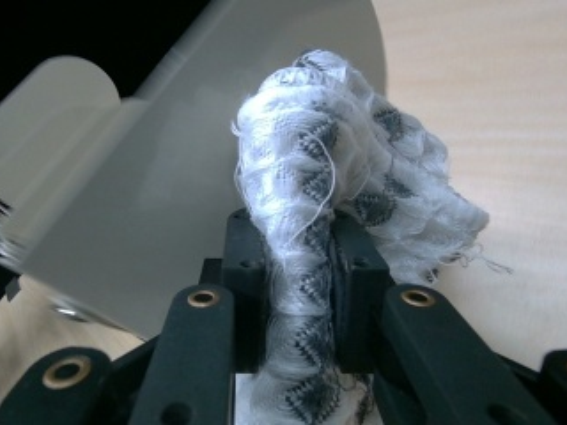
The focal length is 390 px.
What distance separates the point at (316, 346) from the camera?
7.8 centimeters
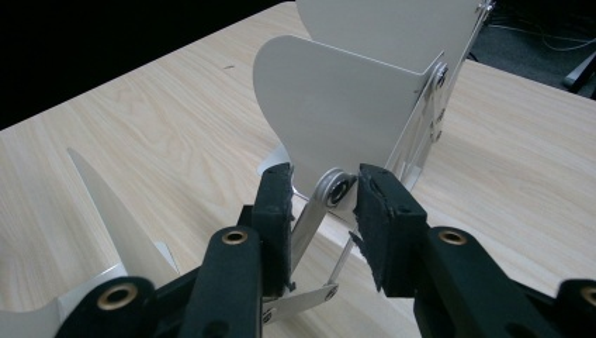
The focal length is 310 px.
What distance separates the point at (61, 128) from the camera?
36.8 centimeters
